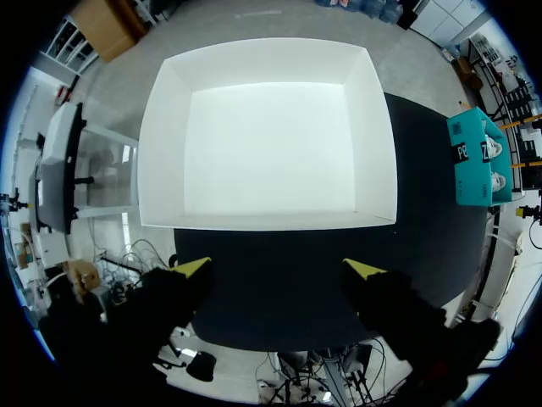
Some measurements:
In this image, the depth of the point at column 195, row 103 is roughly 0.34 metres.
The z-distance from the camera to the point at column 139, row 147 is 0.21 metres.
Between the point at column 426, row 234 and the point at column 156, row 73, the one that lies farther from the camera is the point at column 156, row 73.
